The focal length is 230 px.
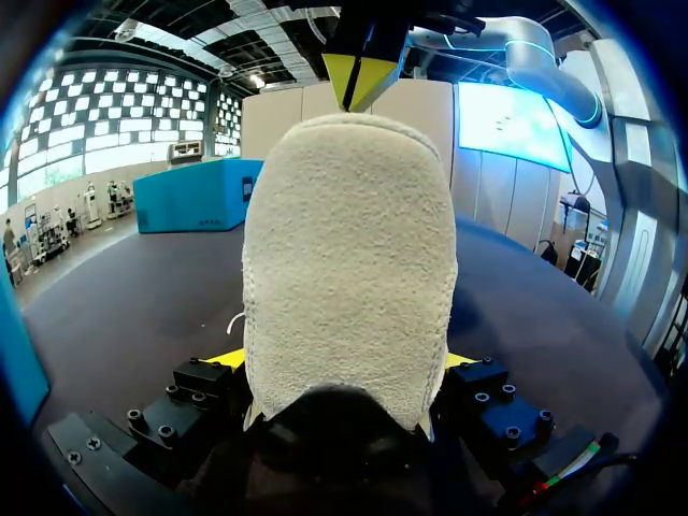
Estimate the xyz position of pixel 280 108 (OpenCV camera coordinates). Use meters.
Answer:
(-0.703, -1.761, 2.071)

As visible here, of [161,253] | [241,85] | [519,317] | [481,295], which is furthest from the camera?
[241,85]

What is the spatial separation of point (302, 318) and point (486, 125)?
2.15 meters

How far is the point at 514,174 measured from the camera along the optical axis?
1753 millimetres

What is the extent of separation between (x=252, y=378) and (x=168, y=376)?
0.10 metres

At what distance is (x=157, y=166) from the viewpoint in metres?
3.42

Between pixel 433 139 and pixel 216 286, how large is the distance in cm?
224.7

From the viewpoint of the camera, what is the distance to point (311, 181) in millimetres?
53

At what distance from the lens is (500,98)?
115.8 centimetres

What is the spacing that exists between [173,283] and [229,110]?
6858 millimetres

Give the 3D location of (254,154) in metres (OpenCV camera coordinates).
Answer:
(-1.047, -1.301, 2.346)

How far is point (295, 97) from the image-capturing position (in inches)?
78.51

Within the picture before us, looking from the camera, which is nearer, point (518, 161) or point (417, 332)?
point (417, 332)

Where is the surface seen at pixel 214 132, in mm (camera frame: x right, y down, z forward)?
(-3391, -3473, 4612)

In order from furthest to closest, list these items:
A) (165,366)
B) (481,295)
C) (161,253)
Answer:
(161,253) → (481,295) → (165,366)

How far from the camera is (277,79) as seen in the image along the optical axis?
442.8cm

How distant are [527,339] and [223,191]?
492 millimetres

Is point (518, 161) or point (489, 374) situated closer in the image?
point (489, 374)

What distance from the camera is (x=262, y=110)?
2102 millimetres

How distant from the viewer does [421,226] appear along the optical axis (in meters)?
0.06

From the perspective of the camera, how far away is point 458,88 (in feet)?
4.82

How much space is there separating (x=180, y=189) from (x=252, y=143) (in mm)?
2435

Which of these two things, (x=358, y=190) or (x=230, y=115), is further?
(x=230, y=115)
